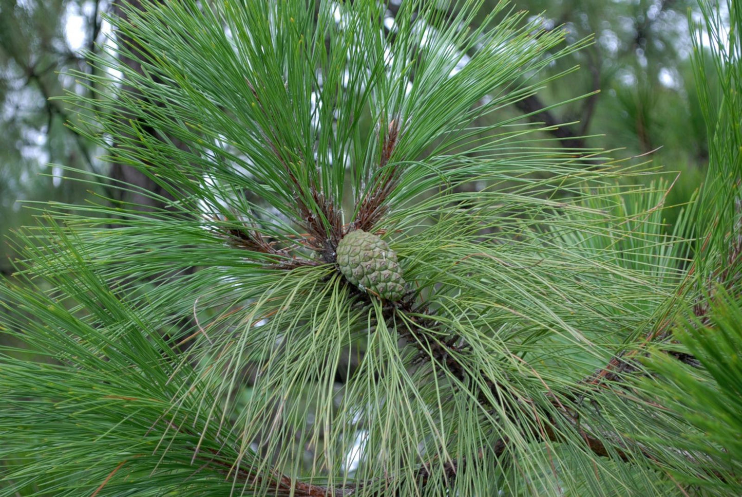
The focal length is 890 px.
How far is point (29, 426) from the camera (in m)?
0.648
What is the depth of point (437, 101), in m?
0.747
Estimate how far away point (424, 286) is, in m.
0.717
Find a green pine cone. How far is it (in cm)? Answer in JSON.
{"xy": [370, 264], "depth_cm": 68.5}
